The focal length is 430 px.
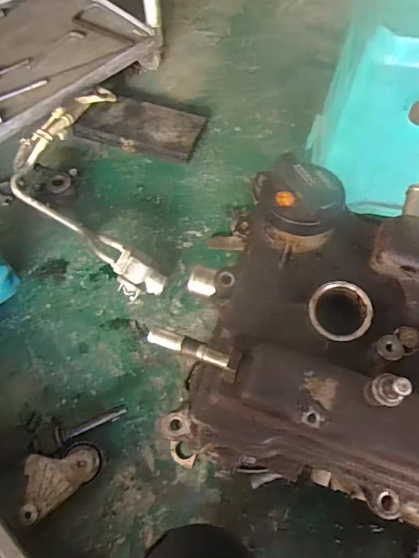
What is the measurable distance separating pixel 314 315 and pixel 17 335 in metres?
0.77

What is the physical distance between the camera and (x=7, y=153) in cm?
111.7

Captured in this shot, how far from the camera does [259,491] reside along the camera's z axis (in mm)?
723

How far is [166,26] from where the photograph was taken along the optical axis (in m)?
1.32

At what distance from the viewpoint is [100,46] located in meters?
1.09

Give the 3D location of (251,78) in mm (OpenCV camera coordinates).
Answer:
(120, -574, 1222)

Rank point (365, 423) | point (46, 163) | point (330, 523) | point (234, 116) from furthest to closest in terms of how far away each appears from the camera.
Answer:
point (234, 116) > point (46, 163) > point (330, 523) > point (365, 423)

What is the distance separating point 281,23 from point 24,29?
2.485 feet

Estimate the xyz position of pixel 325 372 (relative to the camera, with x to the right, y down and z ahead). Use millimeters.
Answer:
(61, 49, 228)

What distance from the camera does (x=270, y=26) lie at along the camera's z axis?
52.46 inches

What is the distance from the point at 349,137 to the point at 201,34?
2.589ft

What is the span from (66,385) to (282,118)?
845 mm

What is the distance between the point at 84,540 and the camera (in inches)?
26.69

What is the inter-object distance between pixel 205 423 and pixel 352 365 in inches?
4.01

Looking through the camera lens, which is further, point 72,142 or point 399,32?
point 72,142

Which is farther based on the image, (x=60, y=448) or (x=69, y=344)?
(x=69, y=344)

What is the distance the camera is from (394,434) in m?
0.22

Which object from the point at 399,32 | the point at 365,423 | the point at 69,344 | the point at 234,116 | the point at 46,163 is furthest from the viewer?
the point at 234,116

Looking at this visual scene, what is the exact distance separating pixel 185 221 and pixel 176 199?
2.61 inches

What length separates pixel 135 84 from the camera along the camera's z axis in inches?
47.46

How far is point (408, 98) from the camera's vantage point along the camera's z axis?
0.65 metres

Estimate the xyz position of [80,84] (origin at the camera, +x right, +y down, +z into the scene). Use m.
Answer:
(-0.314, -0.478, 1.064)

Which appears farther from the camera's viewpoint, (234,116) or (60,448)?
(234,116)
